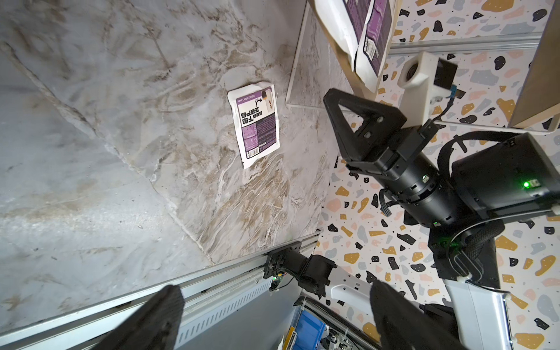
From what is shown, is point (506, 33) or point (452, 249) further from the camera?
point (506, 33)

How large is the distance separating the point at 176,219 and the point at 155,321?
0.207 metres

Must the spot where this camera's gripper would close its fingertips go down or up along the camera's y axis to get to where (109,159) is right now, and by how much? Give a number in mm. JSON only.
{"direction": "up", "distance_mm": 71}

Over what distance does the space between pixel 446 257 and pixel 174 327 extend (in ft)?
0.941

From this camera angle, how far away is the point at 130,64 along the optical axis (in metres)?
0.182

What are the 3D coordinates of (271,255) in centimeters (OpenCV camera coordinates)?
(-1.2, 17.8, 50.6)

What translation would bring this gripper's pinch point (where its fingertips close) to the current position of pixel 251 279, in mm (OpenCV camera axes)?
(-59, 163, 366)

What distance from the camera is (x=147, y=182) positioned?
0.220 meters

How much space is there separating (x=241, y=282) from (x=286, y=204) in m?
0.203

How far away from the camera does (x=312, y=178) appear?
62.3 centimetres

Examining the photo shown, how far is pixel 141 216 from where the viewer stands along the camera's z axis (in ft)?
0.739

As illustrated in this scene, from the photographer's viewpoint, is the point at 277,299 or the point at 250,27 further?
the point at 277,299

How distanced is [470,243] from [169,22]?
38.8cm

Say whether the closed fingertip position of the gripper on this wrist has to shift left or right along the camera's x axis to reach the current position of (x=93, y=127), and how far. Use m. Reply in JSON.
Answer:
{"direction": "left", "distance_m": 0.161}

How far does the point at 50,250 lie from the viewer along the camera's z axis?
170mm

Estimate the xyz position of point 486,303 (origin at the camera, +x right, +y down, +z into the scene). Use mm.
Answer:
(265, 143, 247)

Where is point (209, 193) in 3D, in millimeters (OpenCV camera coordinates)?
(-101, 16, 297)

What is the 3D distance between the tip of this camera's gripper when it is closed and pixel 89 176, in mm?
198

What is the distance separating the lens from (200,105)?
9.69 inches

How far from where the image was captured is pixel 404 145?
0.190 m

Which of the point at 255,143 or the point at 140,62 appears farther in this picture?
the point at 255,143

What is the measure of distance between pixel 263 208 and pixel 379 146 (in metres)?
0.278

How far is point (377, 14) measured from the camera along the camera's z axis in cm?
19.1

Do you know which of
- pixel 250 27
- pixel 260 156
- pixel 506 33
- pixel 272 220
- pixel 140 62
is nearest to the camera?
pixel 140 62

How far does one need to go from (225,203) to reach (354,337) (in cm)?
74.4

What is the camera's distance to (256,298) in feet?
1.690

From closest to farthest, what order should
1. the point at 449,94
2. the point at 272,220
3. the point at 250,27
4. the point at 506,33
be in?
the point at 449,94, the point at 250,27, the point at 272,220, the point at 506,33
